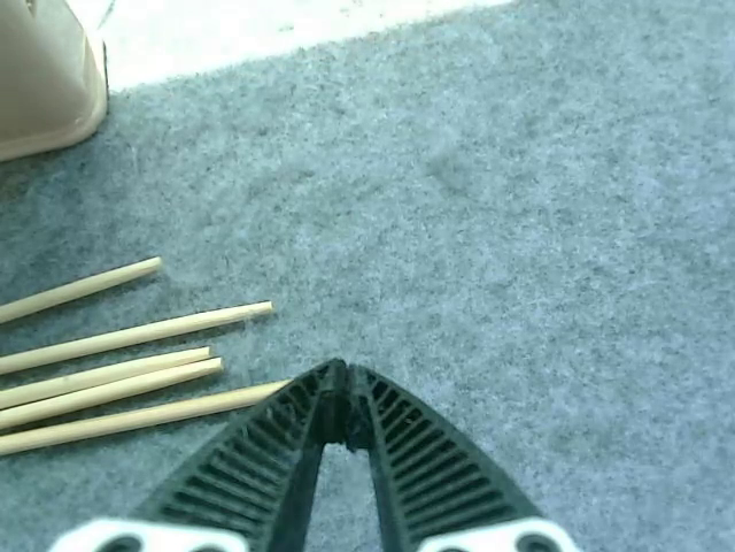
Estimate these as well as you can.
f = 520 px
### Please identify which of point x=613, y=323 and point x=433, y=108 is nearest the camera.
point x=613, y=323

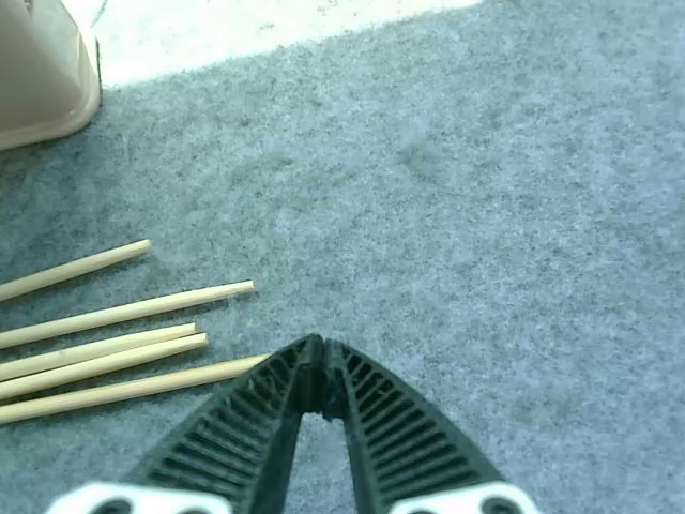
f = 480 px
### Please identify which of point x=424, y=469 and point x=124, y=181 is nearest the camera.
point x=424, y=469

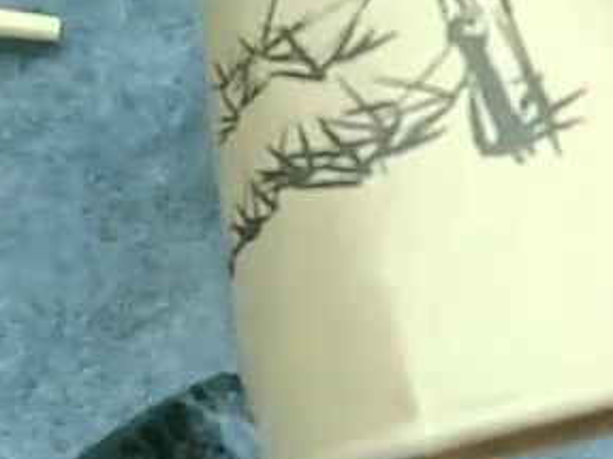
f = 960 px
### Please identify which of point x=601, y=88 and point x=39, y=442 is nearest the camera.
point x=601, y=88

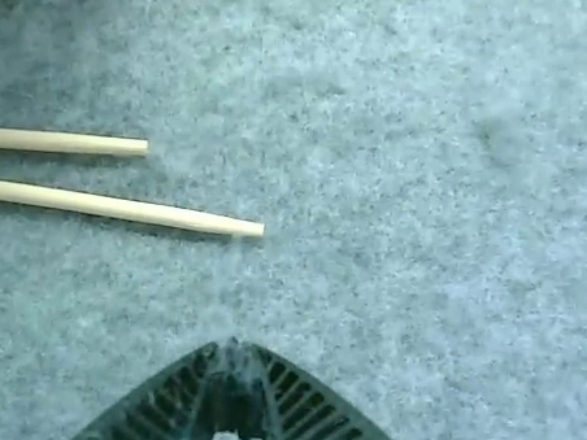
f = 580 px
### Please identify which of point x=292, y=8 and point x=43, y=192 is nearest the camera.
point x=43, y=192

